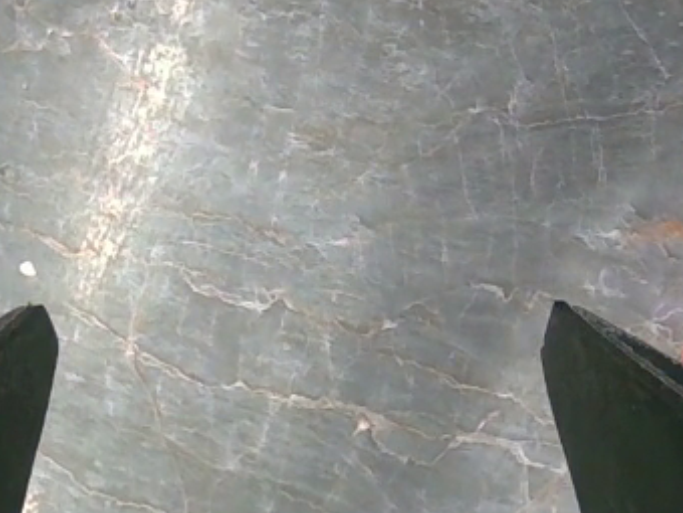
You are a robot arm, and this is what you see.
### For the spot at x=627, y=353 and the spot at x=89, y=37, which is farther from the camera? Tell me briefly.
Looks like the spot at x=89, y=37.

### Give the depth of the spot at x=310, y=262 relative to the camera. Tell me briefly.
Estimated at 34.8 cm.

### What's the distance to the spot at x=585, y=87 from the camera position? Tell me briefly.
31.4 cm.

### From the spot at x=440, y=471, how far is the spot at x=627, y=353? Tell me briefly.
roughly 25.3 cm

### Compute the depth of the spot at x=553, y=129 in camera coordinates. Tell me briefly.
Somewhere near 32.0 cm.

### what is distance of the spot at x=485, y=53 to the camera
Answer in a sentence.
It's 31.7 cm away.

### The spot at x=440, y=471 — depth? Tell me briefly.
Close to 35.9 cm.

